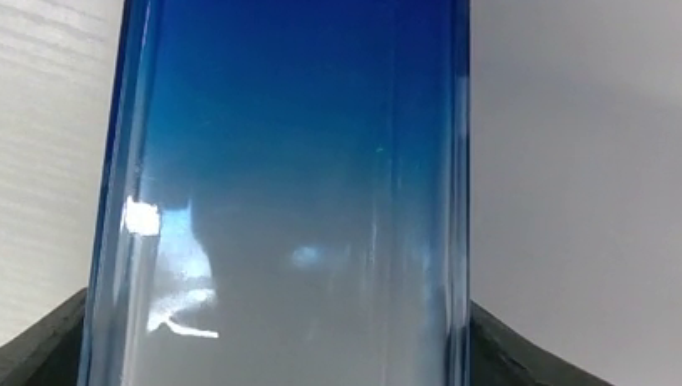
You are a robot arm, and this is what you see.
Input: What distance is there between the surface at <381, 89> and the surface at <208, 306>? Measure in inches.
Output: 1.9 inches
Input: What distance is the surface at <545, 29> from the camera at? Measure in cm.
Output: 29.8 centimetres
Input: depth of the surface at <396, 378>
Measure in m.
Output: 0.110 metres
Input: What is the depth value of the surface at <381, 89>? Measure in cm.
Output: 12.9 centimetres
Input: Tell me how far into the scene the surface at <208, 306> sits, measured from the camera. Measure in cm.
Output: 10.8 centimetres
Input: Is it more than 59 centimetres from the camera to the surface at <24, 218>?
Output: no
